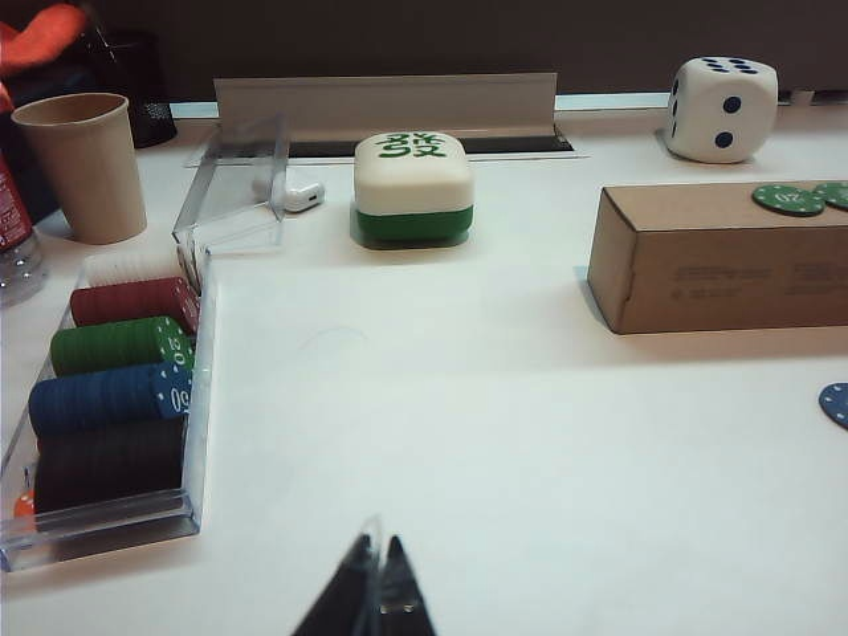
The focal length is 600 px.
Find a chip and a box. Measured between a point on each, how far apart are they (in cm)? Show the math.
Chip: pixel (785, 199), depth ≈ 34.9 cm
Box: pixel (687, 257), depth ≈ 33.4 cm
Offset across the image ≈ 7.2 cm
Depth offset = 34.9 - 33.4 = 1.5 cm
Total distance = √(offset across the image² + depth offset²) = √(7.2² + 1.5²) = 7.4 cm
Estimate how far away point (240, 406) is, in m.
0.31
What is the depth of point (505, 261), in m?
0.43
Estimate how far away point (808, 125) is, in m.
0.68
